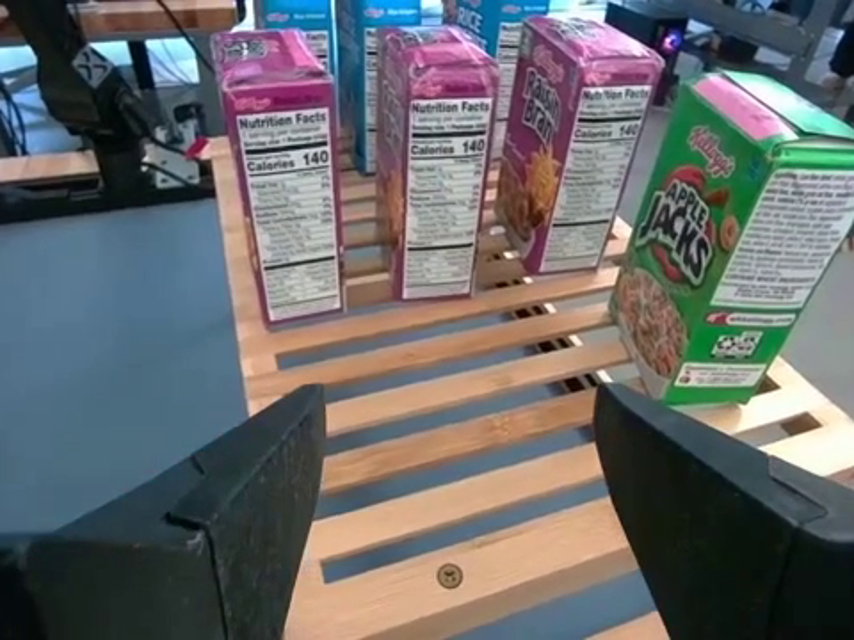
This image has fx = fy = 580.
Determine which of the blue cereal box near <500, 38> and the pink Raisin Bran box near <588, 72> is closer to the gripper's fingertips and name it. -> the pink Raisin Bran box
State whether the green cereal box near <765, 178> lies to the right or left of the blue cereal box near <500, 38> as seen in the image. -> right
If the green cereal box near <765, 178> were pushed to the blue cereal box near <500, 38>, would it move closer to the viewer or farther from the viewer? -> farther
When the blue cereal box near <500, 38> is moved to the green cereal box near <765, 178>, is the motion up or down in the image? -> down
